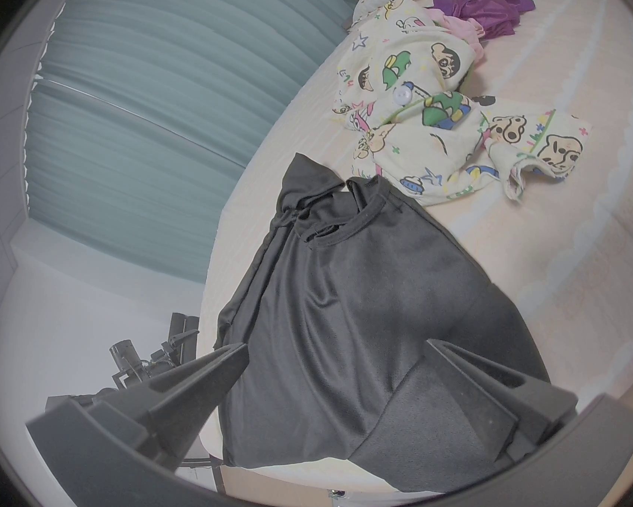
From where the picture was taken, the point at column 242, row 303 is about 419 mm away.
Measured point to point, the point at column 242, row 303 and the point at column 348, row 303 are 318 mm apart.
The Euclidean distance from the point at column 189, row 173 to the point at column 203, row 189 measures 187 mm.
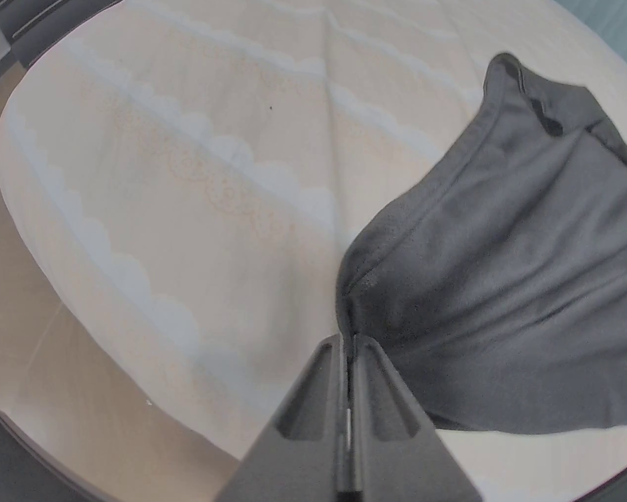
From where the picture was taken, the point at column 229, row 73 is about 136 mm away.
Measured point to point, the point at column 345, row 69 and the point at column 229, row 73 are 78 mm apart.
The Euclidean distance from the point at column 268, row 404 to the point at column 118, row 185 measures 124 mm.
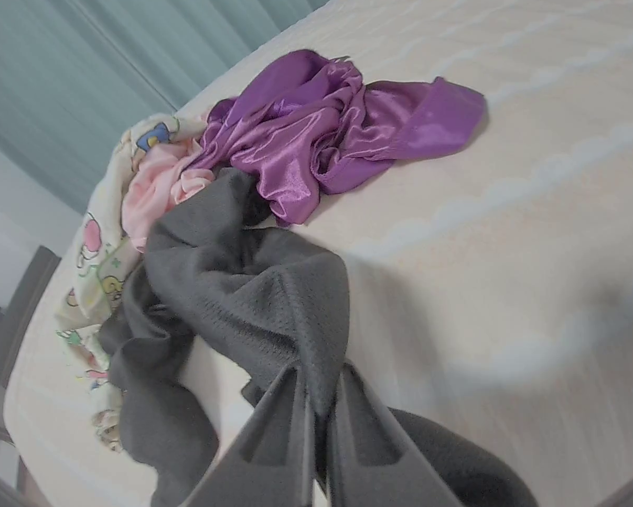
From where the picture was taken, the point at column 411, row 255 is about 136 mm away.
Measured point to point, the point at column 444, row 93 and the point at column 418, row 301 are 129 mm apart.
The Euclidean distance from the point at column 411, row 255 to the point at column 360, row 40 measures 383 mm.
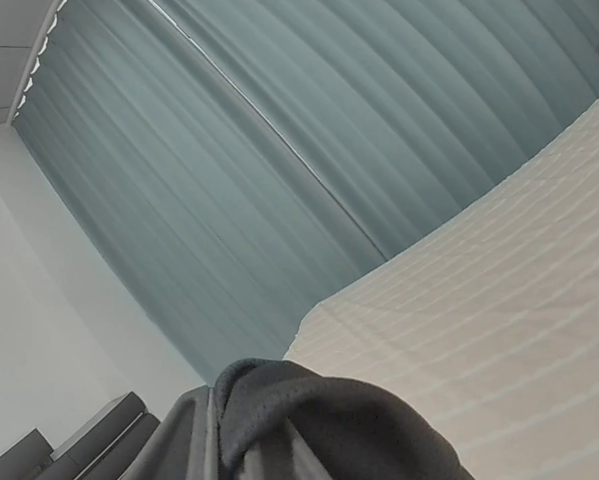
From where the picture was taken, the point at column 318, row 354 is about 1105 mm away.
Measured point to point, the point at column 128, row 160 and the point at column 40, row 212 are 875 mm apart.
The Euclidean distance from the point at column 353, row 134 to the point at column 85, row 172 measures 1839 mm.
